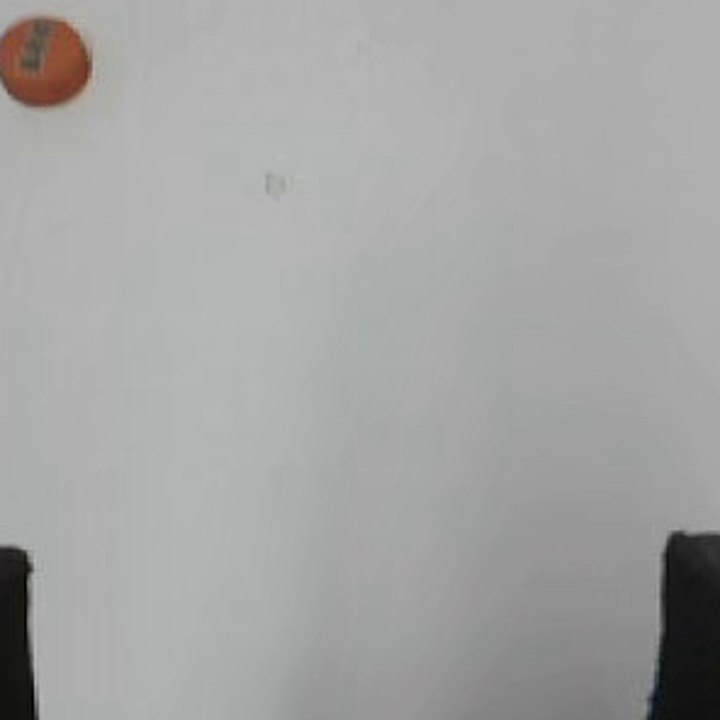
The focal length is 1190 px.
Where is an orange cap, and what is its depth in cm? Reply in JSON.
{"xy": [42, 57], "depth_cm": 38.0}
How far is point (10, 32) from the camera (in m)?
0.381
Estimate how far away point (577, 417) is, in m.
0.346
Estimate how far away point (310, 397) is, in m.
0.347
